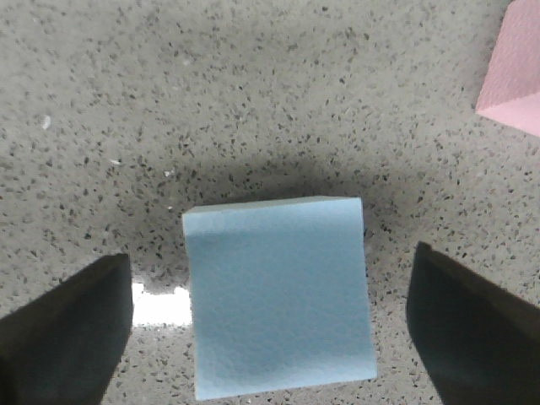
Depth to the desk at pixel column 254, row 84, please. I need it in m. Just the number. 0.198
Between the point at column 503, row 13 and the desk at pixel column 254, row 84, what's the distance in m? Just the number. 0.133
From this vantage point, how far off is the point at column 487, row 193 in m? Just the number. 0.209
